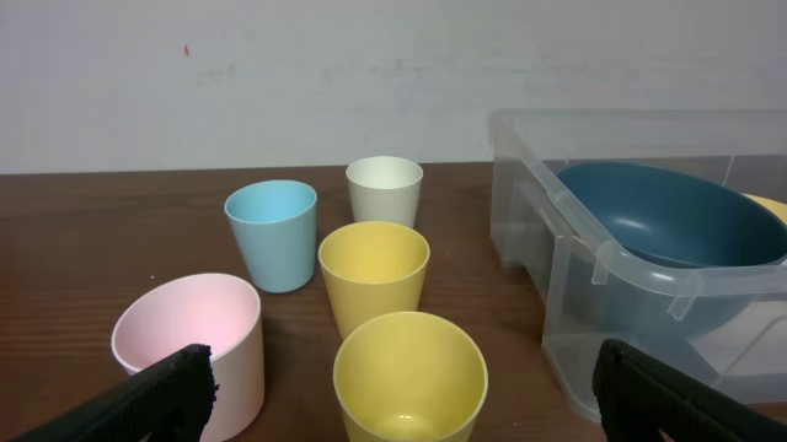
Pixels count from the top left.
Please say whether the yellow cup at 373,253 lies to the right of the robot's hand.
No.
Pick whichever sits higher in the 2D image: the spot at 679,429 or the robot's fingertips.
The robot's fingertips.
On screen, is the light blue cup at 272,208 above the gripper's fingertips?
Yes.
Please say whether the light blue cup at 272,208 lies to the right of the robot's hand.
No.
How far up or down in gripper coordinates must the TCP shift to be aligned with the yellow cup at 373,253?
Down: 9.0 cm.
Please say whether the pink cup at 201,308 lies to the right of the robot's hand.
No.
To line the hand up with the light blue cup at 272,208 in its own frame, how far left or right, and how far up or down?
Left: 11.3 cm / down: 7.7 cm.
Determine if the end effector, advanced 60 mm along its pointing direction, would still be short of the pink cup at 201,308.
Yes.
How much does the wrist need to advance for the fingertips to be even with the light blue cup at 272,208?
26.2 cm.
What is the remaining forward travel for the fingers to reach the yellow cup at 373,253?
20.4 cm.
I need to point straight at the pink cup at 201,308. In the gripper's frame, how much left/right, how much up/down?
Left: 12.6 cm / down: 9.3 cm.
